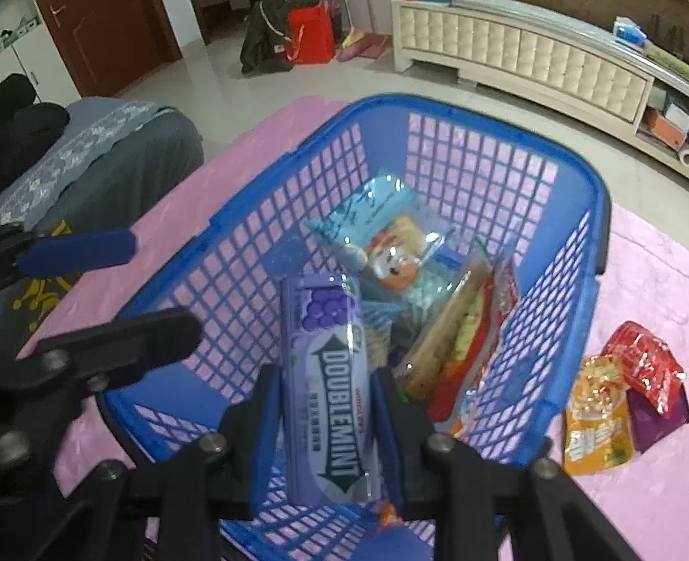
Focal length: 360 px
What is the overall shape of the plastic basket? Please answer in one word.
Rectangular
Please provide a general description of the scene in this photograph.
A gripper holds a purple Doublemint container over a blue plastic basket that contains several packaged items. The basket rests on a pink surface, with a few more colourful packets lying to its right. A cream cabinet, a tiled floor and a brown door are visible in the background.
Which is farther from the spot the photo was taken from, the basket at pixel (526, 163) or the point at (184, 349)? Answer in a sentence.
The basket at pixel (526, 163), it's more distant.
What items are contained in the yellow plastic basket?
The basket is blue rather than yellow, and it contains several packaged items.
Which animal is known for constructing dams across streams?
The beaver
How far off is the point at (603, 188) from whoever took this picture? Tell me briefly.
161 millimeters.
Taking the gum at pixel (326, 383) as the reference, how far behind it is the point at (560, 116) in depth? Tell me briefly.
Something like 1074 millimeters.
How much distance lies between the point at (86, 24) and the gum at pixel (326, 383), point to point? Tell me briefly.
Somewhere around 2845 millimeters.
